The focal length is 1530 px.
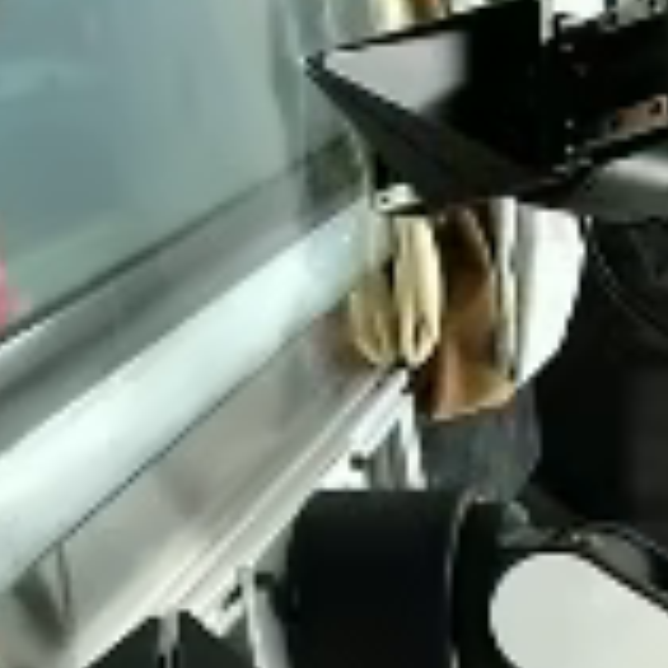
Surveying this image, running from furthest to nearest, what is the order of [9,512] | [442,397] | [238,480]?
[442,397]
[238,480]
[9,512]

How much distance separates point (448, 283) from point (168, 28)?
0.319 meters

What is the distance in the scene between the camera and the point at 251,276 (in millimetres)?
673

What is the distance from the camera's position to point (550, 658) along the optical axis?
0.600 meters

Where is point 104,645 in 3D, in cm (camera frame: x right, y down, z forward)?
(-7.9, 10.9, 52.4)

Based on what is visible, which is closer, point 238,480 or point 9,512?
point 9,512

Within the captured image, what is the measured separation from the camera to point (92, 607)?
1.689 ft

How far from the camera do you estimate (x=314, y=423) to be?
28.91 inches

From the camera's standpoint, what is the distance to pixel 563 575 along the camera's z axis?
59.3 cm

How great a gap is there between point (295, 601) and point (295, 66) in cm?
25.8

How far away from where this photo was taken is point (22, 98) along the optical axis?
500mm

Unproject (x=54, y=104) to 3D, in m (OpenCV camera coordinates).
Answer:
(-0.095, -0.078, 0.520)

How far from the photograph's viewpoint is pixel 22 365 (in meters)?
0.493

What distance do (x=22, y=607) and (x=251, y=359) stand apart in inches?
8.58

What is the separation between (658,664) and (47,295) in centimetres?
26.7

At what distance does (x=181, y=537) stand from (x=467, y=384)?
33.8 cm

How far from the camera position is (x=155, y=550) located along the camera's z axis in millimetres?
563

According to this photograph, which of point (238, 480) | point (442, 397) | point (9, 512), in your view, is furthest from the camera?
point (442, 397)

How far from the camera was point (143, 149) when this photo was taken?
583 mm

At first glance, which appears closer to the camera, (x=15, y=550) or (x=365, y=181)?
(x=15, y=550)

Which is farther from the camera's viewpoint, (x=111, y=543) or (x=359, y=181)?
(x=359, y=181)

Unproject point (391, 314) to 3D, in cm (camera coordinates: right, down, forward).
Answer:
(3.1, -1.0, 85.7)

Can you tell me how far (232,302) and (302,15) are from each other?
16.9 centimetres
